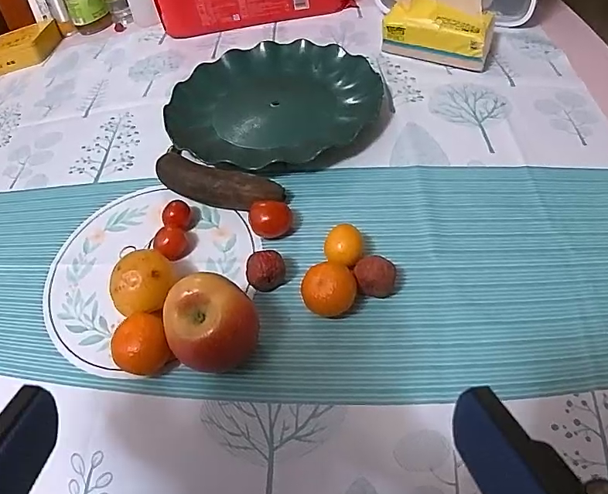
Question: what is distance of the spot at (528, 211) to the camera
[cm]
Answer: 39.6 centimeters

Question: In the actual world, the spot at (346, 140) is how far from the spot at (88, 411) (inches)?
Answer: 12.8 inches

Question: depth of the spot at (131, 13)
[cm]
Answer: 71.7 centimeters

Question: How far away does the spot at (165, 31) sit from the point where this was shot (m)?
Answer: 0.676 meters

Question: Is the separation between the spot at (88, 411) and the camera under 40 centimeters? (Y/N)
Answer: Y

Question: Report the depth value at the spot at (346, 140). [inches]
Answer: 17.2 inches

